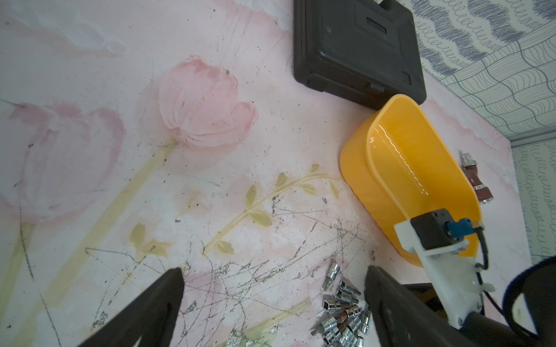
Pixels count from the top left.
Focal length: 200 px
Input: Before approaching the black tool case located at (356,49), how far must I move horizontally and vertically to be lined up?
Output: right by 11.3 cm, up by 10.4 cm
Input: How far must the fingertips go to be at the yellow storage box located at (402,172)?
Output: 35.5 cm
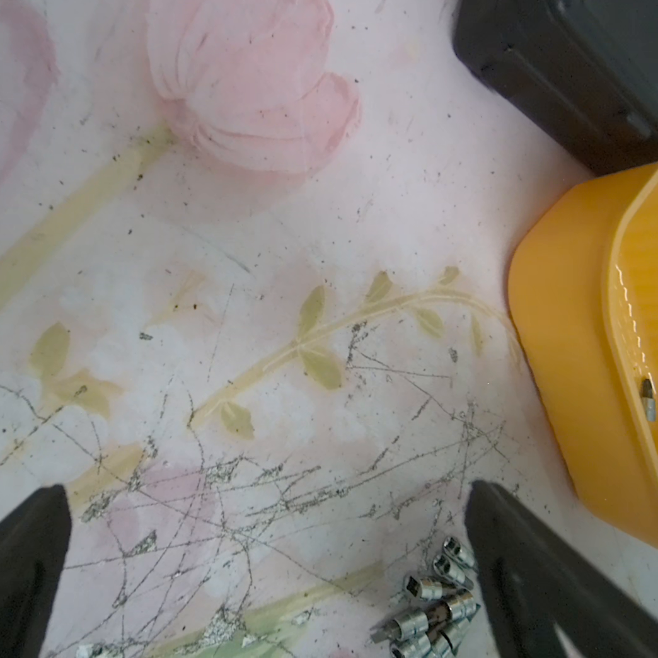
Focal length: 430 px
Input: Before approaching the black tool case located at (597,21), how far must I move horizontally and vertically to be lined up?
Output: right by 17.0 cm, up by 9.7 cm
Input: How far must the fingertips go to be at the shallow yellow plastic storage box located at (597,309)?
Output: 21.7 cm
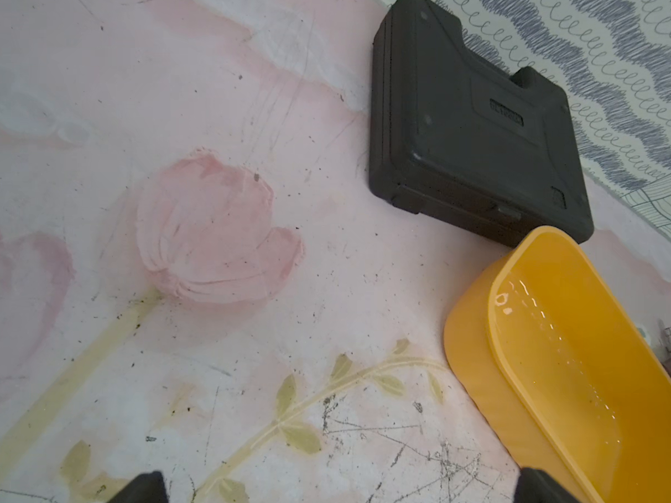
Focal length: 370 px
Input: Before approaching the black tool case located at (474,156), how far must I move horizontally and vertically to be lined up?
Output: right by 11.1 cm, up by 3.6 cm
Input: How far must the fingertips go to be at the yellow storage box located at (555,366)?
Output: 35.5 cm
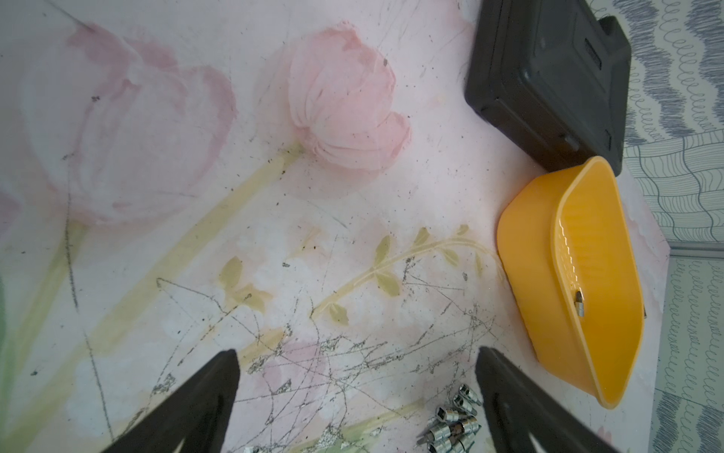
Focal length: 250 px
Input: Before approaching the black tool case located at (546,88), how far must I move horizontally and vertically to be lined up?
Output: right by 17.1 cm, up by 8.4 cm
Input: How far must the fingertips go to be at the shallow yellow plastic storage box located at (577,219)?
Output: 38.0 cm
